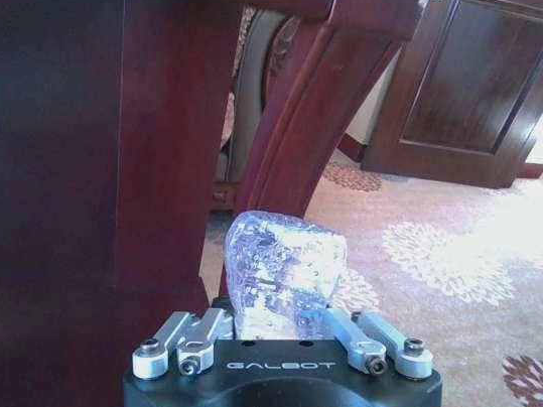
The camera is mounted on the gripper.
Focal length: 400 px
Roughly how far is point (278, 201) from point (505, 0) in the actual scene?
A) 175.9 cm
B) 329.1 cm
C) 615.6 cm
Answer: A)
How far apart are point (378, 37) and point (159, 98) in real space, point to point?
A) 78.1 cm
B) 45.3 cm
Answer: B)
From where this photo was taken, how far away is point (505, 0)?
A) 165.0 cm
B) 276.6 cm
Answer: A)
